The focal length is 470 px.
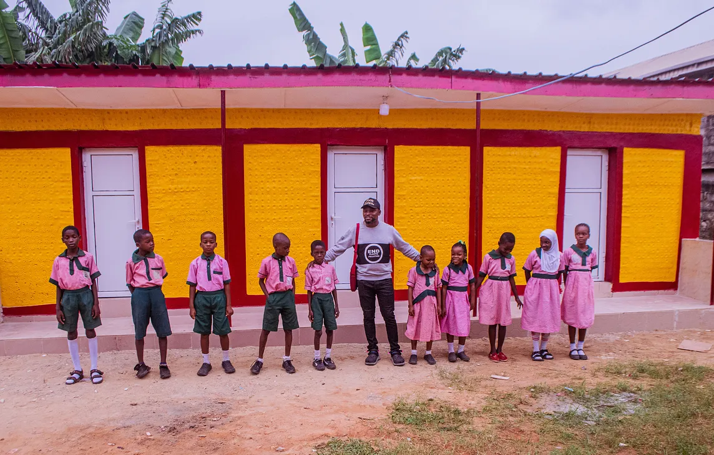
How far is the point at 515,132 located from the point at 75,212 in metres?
6.08

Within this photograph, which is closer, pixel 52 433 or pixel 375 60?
pixel 52 433

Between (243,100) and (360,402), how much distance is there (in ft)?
12.9

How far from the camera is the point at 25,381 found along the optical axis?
4.43m

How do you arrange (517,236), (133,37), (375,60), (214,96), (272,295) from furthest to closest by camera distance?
(133,37) > (375,60) > (517,236) > (214,96) > (272,295)

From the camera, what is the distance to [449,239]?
664 centimetres

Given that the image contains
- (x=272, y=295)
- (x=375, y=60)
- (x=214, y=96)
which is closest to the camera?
(x=272, y=295)

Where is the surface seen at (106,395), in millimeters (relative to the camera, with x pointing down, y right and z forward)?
(1467, -2193, 4094)

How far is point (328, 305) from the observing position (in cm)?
470

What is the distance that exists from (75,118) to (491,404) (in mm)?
5991

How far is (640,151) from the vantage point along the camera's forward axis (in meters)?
7.00

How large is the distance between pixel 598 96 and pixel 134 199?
626 cm

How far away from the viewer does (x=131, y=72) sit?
17.0 feet

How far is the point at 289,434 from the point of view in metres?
3.33

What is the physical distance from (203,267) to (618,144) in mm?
6085

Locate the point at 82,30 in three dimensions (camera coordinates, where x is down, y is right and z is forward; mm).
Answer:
(-4688, -6566, 11172)

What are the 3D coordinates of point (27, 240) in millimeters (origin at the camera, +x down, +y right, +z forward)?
(167, -4297, 6094)

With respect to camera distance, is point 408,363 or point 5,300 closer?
point 408,363

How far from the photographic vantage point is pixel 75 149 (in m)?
6.07

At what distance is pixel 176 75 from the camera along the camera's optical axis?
5.26 meters

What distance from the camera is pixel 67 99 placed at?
5668mm

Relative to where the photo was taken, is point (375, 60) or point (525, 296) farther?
point (375, 60)

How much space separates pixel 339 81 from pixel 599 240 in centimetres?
467
